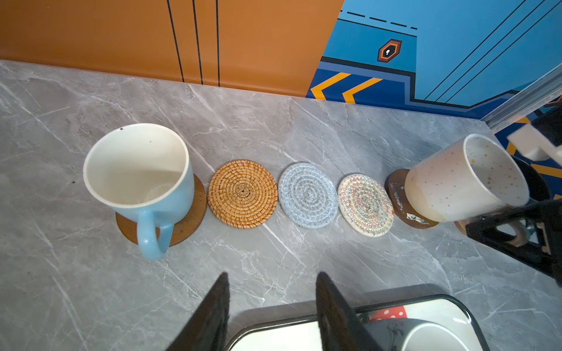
- If the gripper were to line up with the bare brown disc at [243, 187], would it shift left or right?
- left
- Quick check: fingertips to the wooden disc at [404, 211], along the approach axis, how far? No need to be exact. Write numbers in words.
- eight inches
- Is the wooden disc at [404, 211] left or right of the gripper, and by how much? No need to be exact. Write numbers in words.
- right by nine inches
- Is the light blue cup at [137, 163] on the gripper's right or left side?
- left
